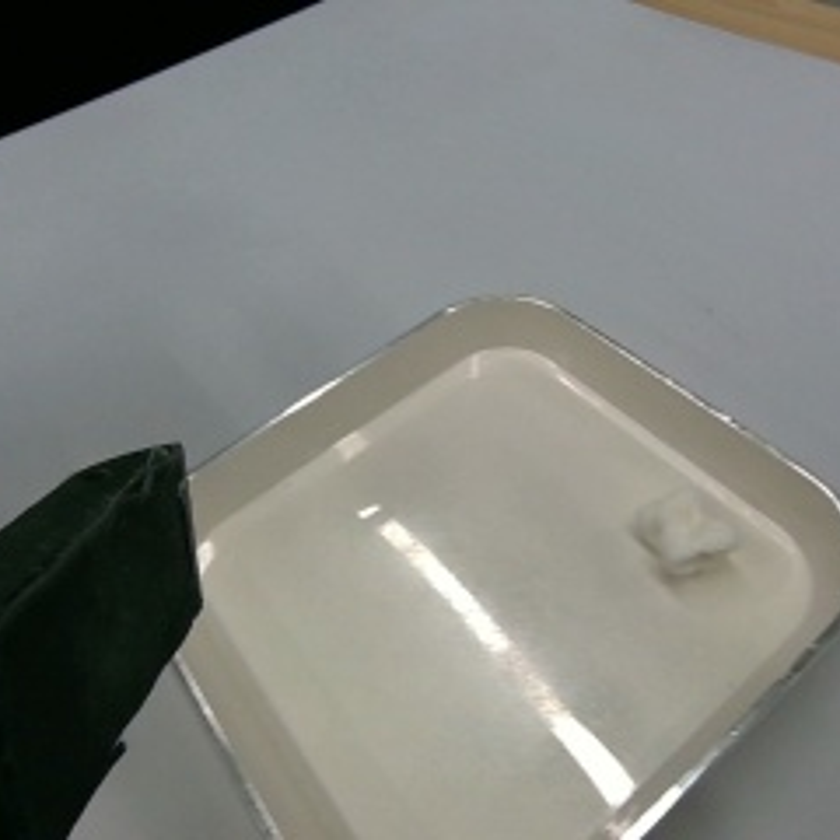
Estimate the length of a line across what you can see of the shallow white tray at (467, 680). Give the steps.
True size ≈ 15.3 cm
Edge pixels: (238, 769), (751, 435)
Size in the image = √((751 − 238)² + (769 − 435)²) = 612 px
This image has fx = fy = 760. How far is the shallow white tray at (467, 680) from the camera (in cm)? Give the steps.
Depth = focal length × true size ÷ size in the image = 760 × 15.3 ÷ 612 = 19.0 cm
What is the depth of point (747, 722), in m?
0.155
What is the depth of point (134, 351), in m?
0.293
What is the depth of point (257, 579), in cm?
21.6
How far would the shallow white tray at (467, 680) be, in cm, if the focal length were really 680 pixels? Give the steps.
Depth = focal length × true size ÷ size in the image = 680 × 15.3 ÷ 612 = 17.0 cm
